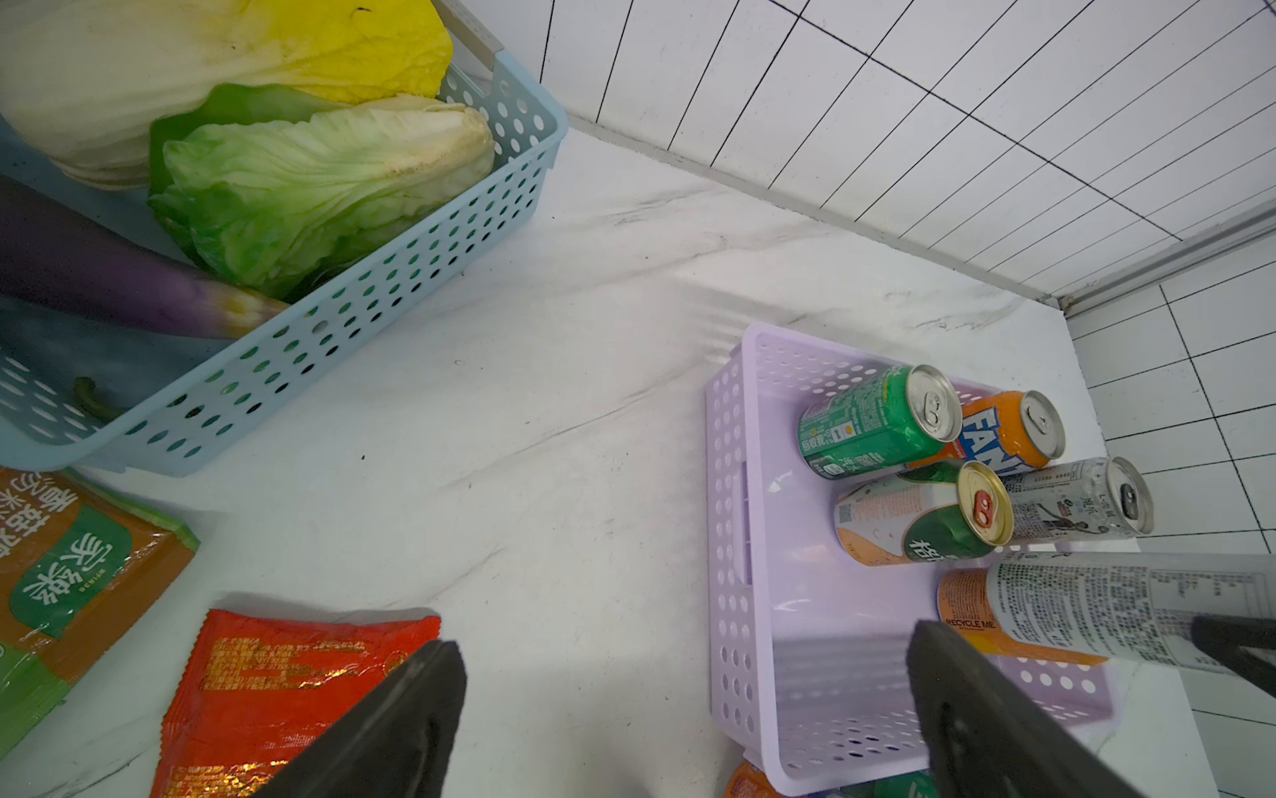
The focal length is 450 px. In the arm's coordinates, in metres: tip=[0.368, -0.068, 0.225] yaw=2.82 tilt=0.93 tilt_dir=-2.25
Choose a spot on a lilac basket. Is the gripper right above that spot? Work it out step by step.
Lilac basket: at (813, 619)
Going straight down, the gripper lands at: (513, 612)
Error right in the picture ≈ 0.228 m
Error up in the picture ≈ -0.007 m
Picture right, in the arm's axes = (cos(yaw), sin(yaw)) = (cos(2.82), sin(2.82)) = (-0.949, 0.316)
Picture up, in the arm's axes = (-sin(yaw), cos(yaw)) = (-0.316, -0.949)
Move = error right · picture right + error up · picture up = 0.228 · (-0.949, 0.316) + (-0.007) · (-0.316, -0.949) = (-0.214, 0.079) m
New position = tip + move = (0.368, -0.068) + (-0.214, 0.079) = (0.154, 0.011) m
Length of the move = √((-0.214)² + 0.079²) = 0.228 m
Lined up (within 0.02 m)? 0.228 ≥ 0.02, so no
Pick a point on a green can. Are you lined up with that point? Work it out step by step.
Green can: at (884, 425)
Going straight down, the gripper lands at: (513, 612)
Error right in the picture ≈ 0.219 m
Error up in the picture ≈ 0.111 m
Picture right, in the arm's axes = (cos(yaw), sin(yaw)) = (cos(2.82), sin(2.82)) = (-0.949, 0.316)
Picture up, in the arm's axes = (-sin(yaw), cos(yaw)) = (-0.316, -0.949)
Move = error right · picture right + error up · picture up = 0.219 · (-0.949, 0.316) + 0.111 · (-0.316, -0.949) = (-0.243, -0.036) m
New position = tip + move = (0.368, -0.068) + (-0.243, -0.036) = (0.125, -0.104) m
Length of the move = √((-0.243)² + (-0.036)²) = 0.246 m
Lined up (within 0.02 m)? 0.246 ≥ 0.02, so no
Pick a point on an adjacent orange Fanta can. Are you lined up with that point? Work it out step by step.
Adjacent orange Fanta can: at (1012, 427)
Going straight down, the gripper lands at: (513, 612)
Error right in the picture ≈ 0.345 m
Error up in the picture ≈ 0.122 m
Picture right, in the arm's axes = (cos(yaw), sin(yaw)) = (cos(2.82), sin(2.82)) = (-0.949, 0.316)
Picture up, in the arm's axes = (-sin(yaw), cos(yaw)) = (-0.316, -0.949)
Move = error right · picture right + error up · picture up = 0.345 · (-0.949, 0.316) + 0.122 · (-0.316, -0.949) = (-0.366, -0.007) m
New position = tip + move = (0.368, -0.068) + (-0.366, -0.007) = (0.002, -0.075) m
Length of the move = √((-0.366)² + (-0.007)²) = 0.366 m
Lined up (within 0.02 m)? 0.366 ≥ 0.02, so no
